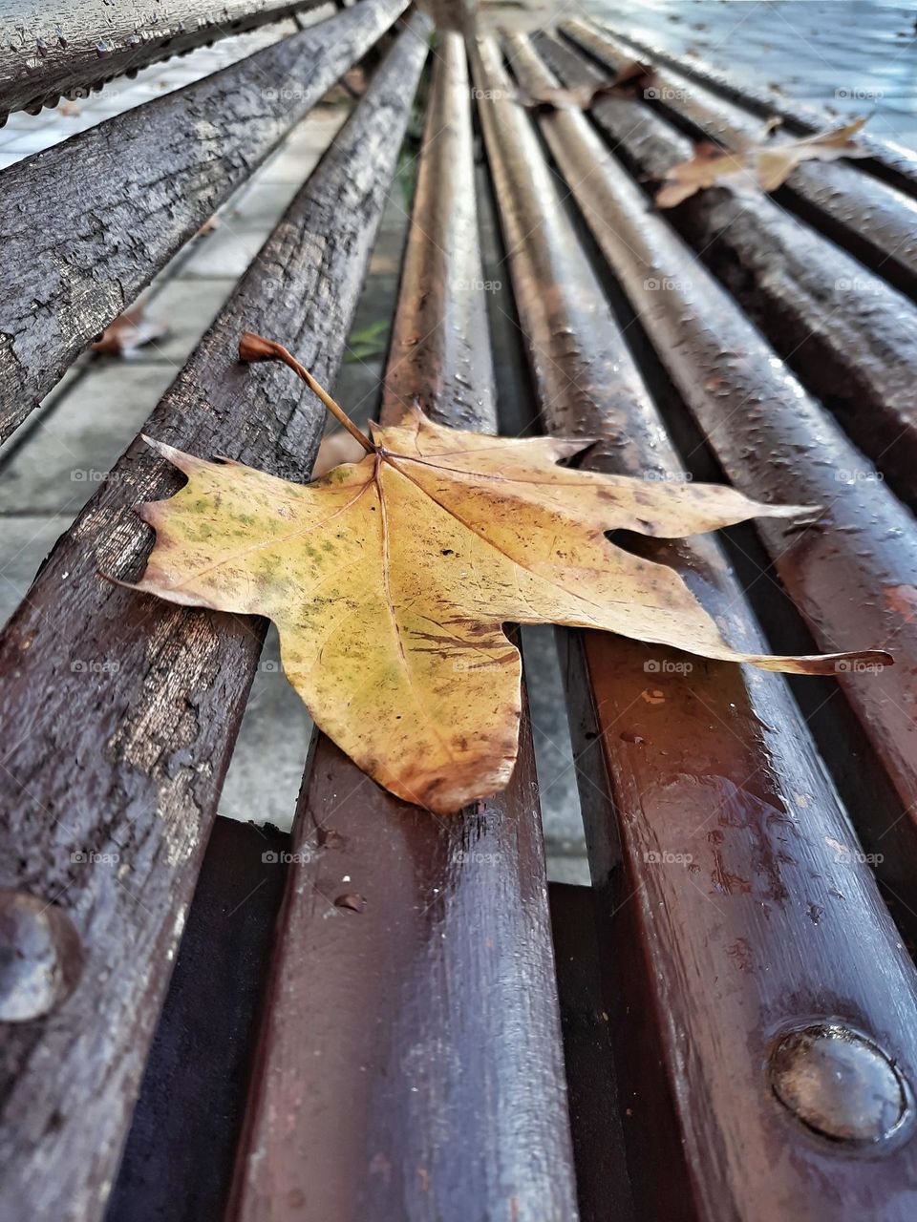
What's the as-the-crow-flies distance from the small dried leaf located at (754, 162) to the round rivet head located at (839, 1083)?

438 mm

What's the as-the-crow-flies distance from the surface at (462, 542) to the leaf stem located at (287, 358)?

74 mm

What's the as-the-crow-flies distance from the surface at (3, 688) to the surface at (799, 1012)?

151 mm

distance from camera to the leaf stem?

245 mm

Which is nearer to us in this shot, the round rivet head located at (839, 1083) or the small dried leaf located at (754, 162)?

the round rivet head

Which is at a greater distance from the camera, the surface at (799, 1012) or the surface at (462, 542)?

the surface at (462, 542)

